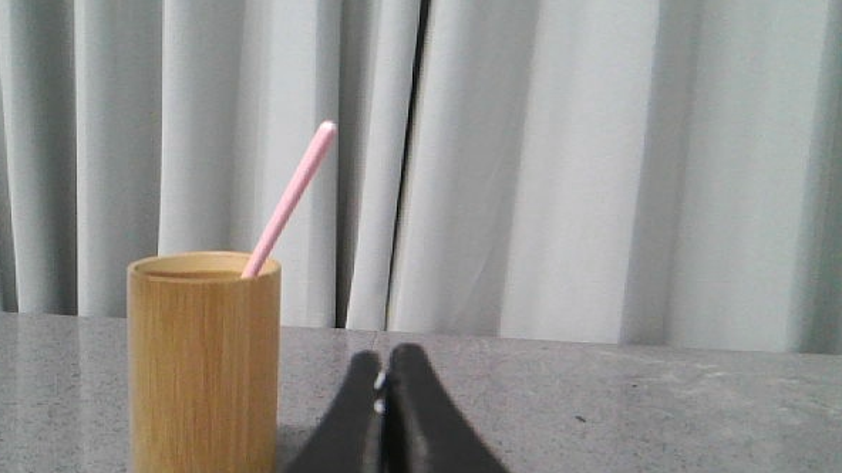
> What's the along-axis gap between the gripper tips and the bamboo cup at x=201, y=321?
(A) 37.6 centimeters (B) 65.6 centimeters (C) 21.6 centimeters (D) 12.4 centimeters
(C)
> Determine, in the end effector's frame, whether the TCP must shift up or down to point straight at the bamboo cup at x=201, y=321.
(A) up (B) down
(B)
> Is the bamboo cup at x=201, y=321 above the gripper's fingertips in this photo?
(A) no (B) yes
(B)
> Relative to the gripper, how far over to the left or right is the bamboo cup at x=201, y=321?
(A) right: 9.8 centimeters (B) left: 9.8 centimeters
(B)
